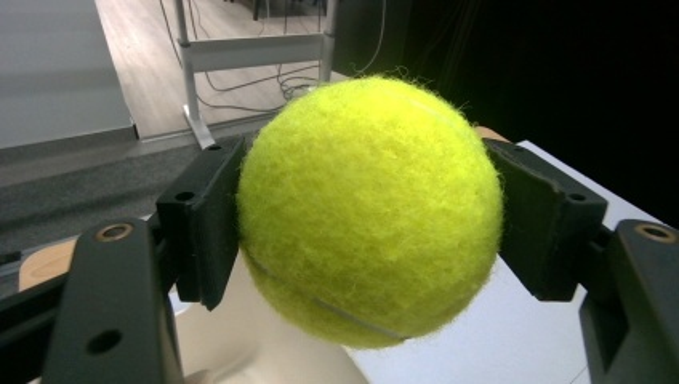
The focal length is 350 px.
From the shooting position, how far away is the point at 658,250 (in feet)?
0.212

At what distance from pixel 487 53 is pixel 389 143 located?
5.315 feet

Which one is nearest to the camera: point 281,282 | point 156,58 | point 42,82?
point 281,282

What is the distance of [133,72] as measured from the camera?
2.137m

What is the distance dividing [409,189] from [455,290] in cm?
2.7

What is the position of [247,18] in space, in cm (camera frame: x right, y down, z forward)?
(-88.1, -166.9, 331.3)

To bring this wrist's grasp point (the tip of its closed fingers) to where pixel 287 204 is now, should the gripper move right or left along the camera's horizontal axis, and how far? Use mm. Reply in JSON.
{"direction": "left", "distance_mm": 17}

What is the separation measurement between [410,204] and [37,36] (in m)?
1.627

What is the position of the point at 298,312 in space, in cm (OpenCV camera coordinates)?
(-1.0, 3.1, 8.9)

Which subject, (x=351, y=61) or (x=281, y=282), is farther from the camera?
(x=351, y=61)

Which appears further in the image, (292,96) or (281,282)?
(292,96)

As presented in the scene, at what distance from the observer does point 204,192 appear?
0.079 meters

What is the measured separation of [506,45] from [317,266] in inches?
62.10

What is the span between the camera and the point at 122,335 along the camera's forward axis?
5.0 cm

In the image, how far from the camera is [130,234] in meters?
0.071

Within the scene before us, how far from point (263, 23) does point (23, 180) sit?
2531 mm

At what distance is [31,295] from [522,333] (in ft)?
1.336

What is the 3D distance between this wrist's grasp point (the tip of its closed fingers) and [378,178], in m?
0.032

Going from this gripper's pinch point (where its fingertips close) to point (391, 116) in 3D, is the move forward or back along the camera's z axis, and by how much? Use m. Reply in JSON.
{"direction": "back", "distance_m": 0.029}

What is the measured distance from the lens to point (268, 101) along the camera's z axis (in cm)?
210.0

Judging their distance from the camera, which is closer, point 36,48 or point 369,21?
point 36,48

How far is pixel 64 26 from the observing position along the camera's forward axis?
1.219m

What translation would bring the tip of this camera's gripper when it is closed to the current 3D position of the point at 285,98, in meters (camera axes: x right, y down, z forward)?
(-0.339, -0.584, 2.067)

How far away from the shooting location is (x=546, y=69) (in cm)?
126.1

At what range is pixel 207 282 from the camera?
8.2cm

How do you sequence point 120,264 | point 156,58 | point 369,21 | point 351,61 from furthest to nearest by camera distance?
point 156,58 → point 351,61 → point 369,21 → point 120,264

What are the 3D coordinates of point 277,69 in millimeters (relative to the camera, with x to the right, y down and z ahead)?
(-441, -882, 2491)
